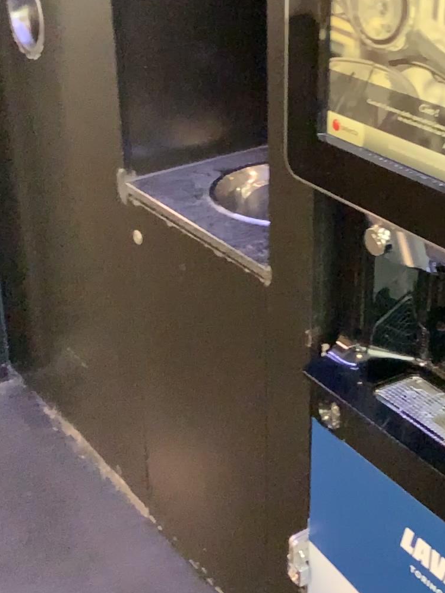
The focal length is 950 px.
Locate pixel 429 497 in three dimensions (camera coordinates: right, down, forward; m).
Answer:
(0.28, 0.27, 1.28)

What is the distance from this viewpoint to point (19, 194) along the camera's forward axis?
244cm

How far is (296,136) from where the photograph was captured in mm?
1277

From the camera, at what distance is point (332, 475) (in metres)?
1.51

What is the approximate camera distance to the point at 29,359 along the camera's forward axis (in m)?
2.74

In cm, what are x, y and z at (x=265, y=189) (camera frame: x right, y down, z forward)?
(7, -18, 162)

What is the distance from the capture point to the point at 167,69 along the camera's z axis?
72.5 inches

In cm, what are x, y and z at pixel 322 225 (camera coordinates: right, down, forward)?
(16, -11, 146)

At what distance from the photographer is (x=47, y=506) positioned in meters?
2.32

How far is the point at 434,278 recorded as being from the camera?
3.86 feet

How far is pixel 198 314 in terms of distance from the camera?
1.81m

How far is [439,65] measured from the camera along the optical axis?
0.99 metres
